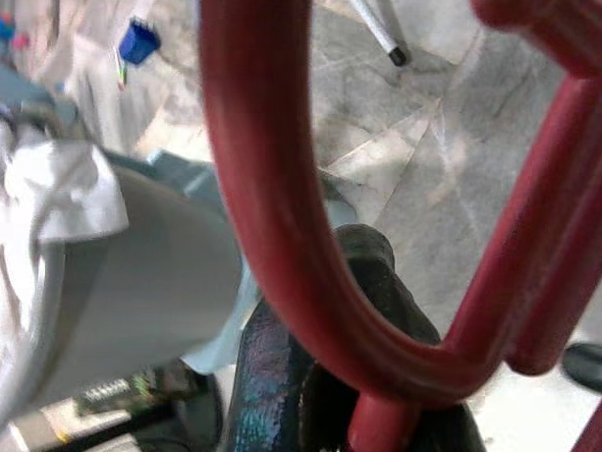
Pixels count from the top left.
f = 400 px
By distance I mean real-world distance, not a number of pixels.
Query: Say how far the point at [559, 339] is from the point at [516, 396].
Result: Around 69.2cm.
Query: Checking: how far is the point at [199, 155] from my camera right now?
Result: The depth is 104.7cm.
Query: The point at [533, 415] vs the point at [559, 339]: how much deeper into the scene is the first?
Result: It's 55.4cm deeper.
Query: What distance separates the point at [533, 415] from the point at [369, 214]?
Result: approx 44.0cm
